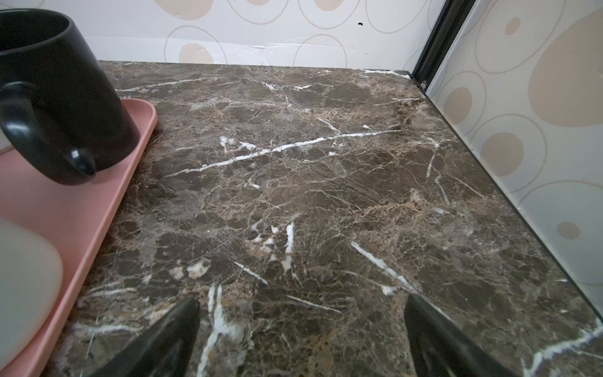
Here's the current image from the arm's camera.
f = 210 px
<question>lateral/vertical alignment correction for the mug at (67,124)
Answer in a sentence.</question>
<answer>To face the mug at (67,124) head-on, the hand should translate 18.8 cm left and 5.4 cm up.</answer>
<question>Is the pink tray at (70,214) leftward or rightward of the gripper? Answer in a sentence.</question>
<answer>Measured against the claw, the pink tray lies left.</answer>
